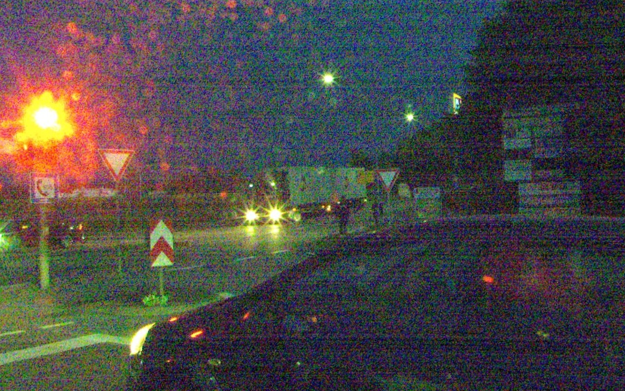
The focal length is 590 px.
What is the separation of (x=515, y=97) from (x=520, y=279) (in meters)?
24.3

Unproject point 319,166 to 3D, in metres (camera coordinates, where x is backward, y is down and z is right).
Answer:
(-48.39, -2.26, 0.68)

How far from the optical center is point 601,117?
66.9ft

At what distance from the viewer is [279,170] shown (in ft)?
145

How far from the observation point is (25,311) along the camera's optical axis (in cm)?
957

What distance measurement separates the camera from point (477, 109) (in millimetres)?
26690

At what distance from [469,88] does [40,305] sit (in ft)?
70.5

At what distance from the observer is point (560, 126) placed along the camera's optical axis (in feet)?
78.9

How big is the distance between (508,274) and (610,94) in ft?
77.7

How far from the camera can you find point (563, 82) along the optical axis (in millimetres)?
23750

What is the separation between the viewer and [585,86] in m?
24.1

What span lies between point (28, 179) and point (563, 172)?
2010 centimetres

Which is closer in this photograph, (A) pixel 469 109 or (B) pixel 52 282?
(B) pixel 52 282

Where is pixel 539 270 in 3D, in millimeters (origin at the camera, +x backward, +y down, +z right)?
(-2409, 303, 955)

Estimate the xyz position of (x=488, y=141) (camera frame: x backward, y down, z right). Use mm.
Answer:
(-26513, -2369, 8076)

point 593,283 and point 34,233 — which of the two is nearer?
point 593,283

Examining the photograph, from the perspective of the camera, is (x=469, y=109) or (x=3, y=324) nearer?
(x=3, y=324)

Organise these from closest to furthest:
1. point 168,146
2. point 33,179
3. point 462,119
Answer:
point 33,179 < point 168,146 < point 462,119

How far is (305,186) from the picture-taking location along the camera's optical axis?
149ft

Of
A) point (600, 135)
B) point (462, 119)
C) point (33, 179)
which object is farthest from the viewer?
point (462, 119)

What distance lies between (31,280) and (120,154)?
350cm

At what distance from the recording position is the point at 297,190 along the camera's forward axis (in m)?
44.2

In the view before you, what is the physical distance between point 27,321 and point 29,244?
58.7 ft
